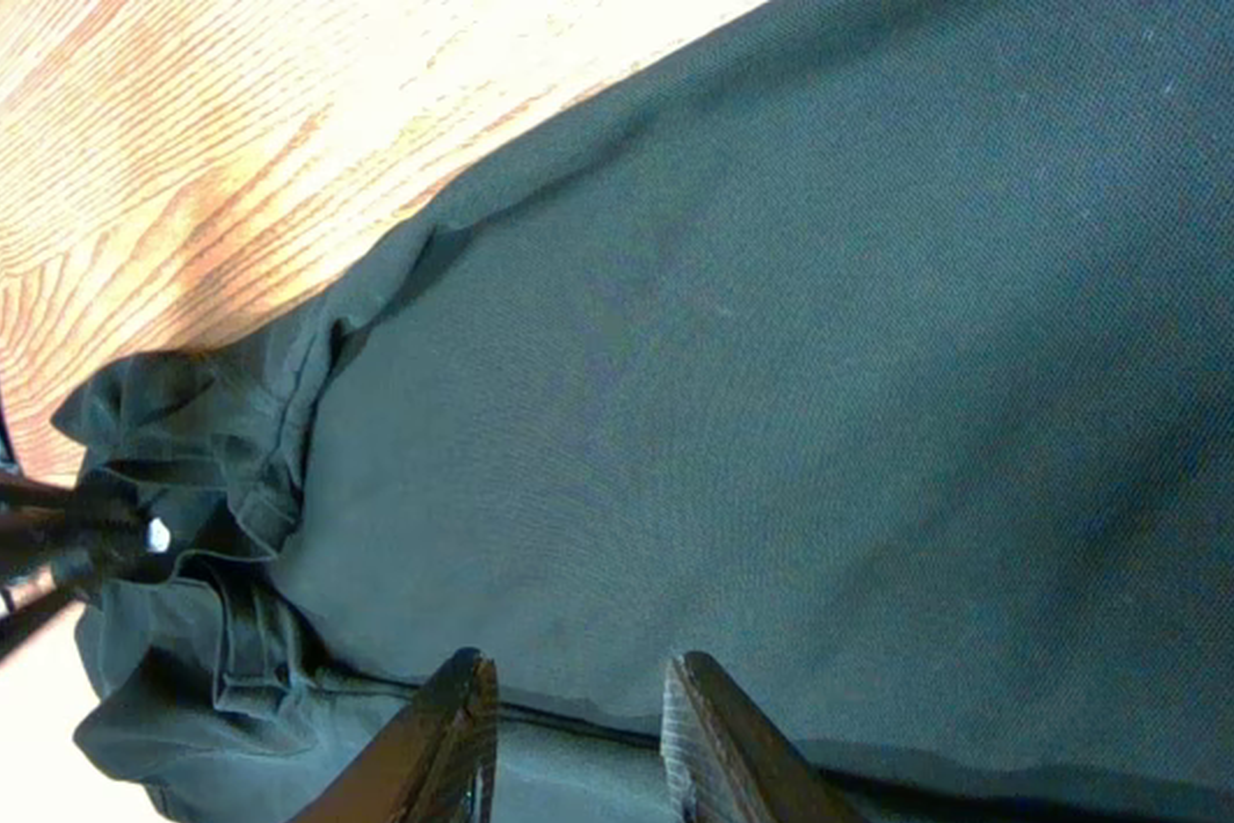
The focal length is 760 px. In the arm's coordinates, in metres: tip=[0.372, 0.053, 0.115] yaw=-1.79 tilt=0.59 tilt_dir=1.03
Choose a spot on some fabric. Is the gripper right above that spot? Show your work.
Fabric: pixel (808, 385)
Spot straight below the gripper: (834, 448)
Error right in the picture ≈ -0.008 m
Error up in the picture ≈ 0.016 m
Picture right, in the arm's axes = (cos(yaw), sin(yaw)) = (cos(-1.79), sin(-1.79)) = (-0.217, -0.976)
Picture up, in the arm's axes = (-sin(yaw), cos(yaw)) = (0.976, -0.217)
Move = error right × picture right + error up × picture up = -0.008 × (-0.217, -0.976) + 0.016 × (0.976, -0.217) = (0.017, 0.004) m
Target = tip + move = (0.372, 0.053) + (0.017, 0.004) = (0.389, 0.057) m
Length of the move = √(0.017² + 0.004²) = 0.017 m
Lined up (within 0.02 m)? 0.017 < 0.02, so yes
